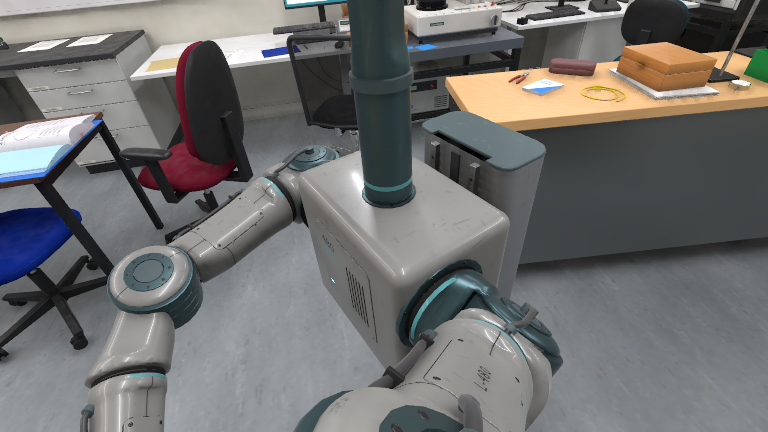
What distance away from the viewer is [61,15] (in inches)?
106.46

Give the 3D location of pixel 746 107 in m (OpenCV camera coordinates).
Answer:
(1.199, -0.359, 1.210)

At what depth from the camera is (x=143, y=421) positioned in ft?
1.210

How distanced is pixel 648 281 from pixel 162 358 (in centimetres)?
198.4

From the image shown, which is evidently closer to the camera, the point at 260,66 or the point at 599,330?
the point at 599,330

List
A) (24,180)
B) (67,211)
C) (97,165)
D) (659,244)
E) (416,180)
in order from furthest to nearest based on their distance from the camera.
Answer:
1. (97,165)
2. (659,244)
3. (67,211)
4. (24,180)
5. (416,180)

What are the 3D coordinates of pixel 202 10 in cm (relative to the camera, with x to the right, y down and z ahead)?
(-142.6, -161.5, 287.5)

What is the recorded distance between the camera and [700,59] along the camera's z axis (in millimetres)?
1200

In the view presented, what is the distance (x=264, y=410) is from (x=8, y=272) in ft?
3.561

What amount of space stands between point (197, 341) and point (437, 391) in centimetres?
173.7

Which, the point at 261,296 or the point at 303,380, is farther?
the point at 261,296

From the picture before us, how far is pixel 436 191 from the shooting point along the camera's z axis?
46.1 centimetres

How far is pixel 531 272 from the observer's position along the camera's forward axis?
5.909 feet

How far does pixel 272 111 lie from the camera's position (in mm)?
3458

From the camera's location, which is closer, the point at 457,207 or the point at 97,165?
the point at 457,207

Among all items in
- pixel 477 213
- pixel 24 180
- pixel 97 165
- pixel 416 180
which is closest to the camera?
pixel 477 213

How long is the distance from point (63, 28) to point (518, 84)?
3347 mm

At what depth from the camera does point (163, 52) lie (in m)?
2.727

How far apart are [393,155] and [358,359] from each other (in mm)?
1283

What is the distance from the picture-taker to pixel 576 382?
1.372m

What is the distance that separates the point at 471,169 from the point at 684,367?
1515mm

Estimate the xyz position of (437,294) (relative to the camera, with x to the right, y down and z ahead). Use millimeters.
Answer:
(54, 80, 372)

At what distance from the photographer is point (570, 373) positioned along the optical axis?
140.0 cm
